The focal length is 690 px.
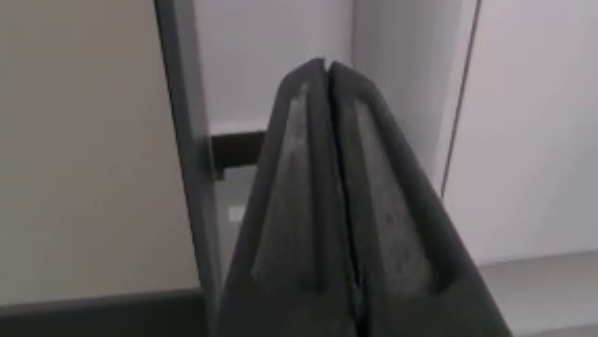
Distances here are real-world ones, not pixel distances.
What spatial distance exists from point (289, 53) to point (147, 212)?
24.1 cm

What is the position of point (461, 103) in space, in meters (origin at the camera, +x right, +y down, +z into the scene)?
(0.085, -0.035, 0.362)

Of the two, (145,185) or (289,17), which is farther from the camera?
(289,17)

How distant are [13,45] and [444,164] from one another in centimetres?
23.7

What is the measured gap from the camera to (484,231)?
43.6cm

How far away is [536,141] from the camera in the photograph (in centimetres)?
38.5

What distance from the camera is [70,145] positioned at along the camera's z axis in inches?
13.28

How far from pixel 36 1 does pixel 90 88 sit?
5.0cm

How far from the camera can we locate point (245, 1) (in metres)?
0.53

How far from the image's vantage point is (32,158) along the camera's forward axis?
13.36 inches

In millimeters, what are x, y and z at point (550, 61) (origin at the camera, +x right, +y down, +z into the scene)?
(127, -54, 345)

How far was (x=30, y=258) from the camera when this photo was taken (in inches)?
15.46

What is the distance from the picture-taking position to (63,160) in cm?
34.4

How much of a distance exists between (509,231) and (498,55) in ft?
0.47

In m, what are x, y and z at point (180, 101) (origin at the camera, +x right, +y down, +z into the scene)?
(-0.058, -0.033, 0.329)

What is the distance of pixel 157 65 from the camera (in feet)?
1.02

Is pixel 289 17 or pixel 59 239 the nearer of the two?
pixel 59 239

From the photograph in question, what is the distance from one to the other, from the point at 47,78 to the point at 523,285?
391 mm

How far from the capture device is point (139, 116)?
0.33m
